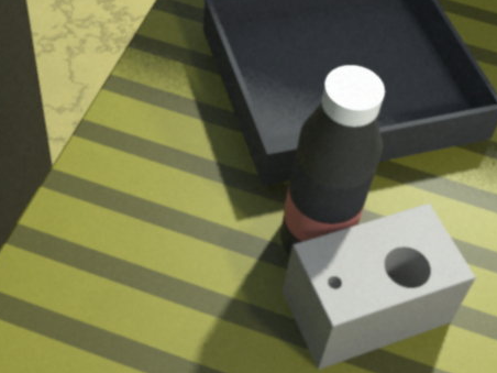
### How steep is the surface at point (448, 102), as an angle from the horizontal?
0 degrees

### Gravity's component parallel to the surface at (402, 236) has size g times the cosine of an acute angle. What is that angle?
90 degrees

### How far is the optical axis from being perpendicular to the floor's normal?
54 degrees

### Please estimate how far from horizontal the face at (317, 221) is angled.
90 degrees

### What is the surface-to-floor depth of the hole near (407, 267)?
0.03 m

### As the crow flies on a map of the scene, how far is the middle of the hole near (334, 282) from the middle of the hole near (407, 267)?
0.04 m

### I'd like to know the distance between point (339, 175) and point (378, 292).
0.07 m

